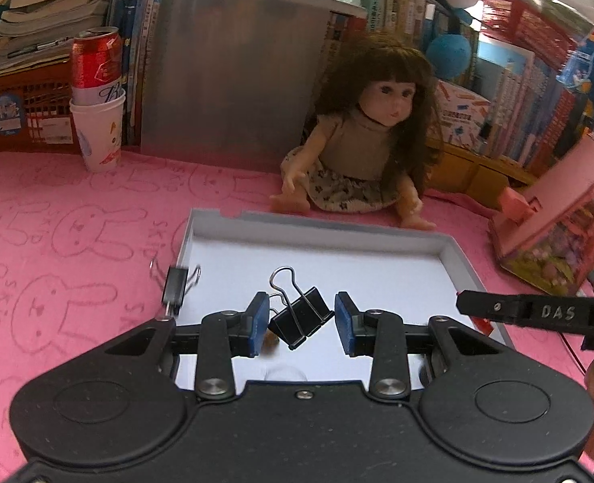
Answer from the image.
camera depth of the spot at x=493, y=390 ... 2.0 inches.
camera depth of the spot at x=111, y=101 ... 10.8 inches.
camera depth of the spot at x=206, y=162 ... 15.3 inches.
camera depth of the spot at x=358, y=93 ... 11.9 inches.
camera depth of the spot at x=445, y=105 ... 15.2 inches.
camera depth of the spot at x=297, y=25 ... 12.2 inches.
